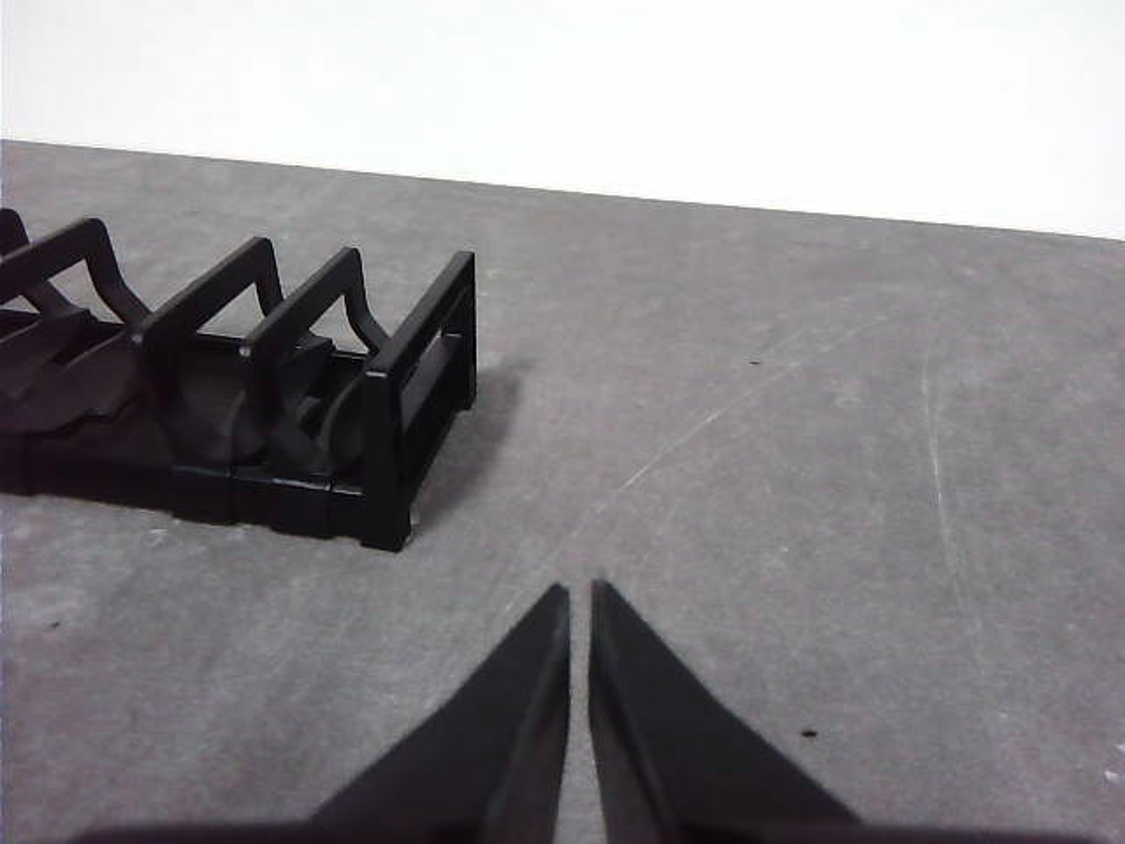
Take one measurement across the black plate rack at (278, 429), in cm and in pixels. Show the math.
Real size ≈ 12.0 cm
Edges: (217, 521), (243, 246)
Size in pixels = √((243 − 217)² + (521 − 246)²) = 276 px
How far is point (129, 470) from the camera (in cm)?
30.8
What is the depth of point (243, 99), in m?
0.691
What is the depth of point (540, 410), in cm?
39.6
